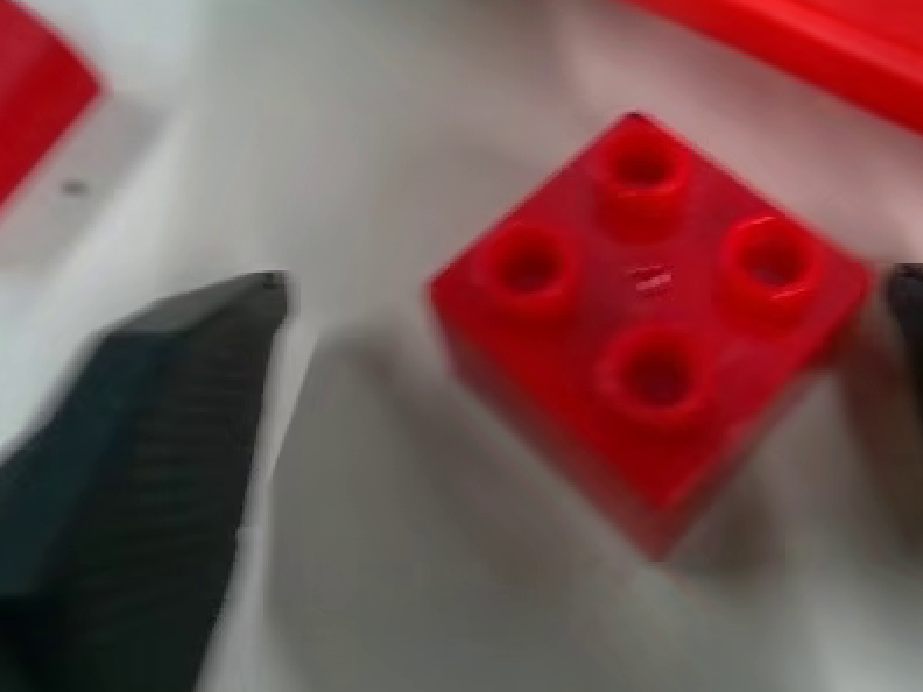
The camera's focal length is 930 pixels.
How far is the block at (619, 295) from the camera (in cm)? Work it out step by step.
Actual size ≈ 3.2 cm
Endpoints: (515, 209), (769, 420)
Size in the image = √((769 - 515)² + (420 - 209)²) = 330 px
Distance = focal length × actual size / size in the image = 930 × 3.2 / 330 = 9.0 cm
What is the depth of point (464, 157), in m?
0.12
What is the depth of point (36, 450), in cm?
6.4
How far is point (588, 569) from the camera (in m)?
0.09
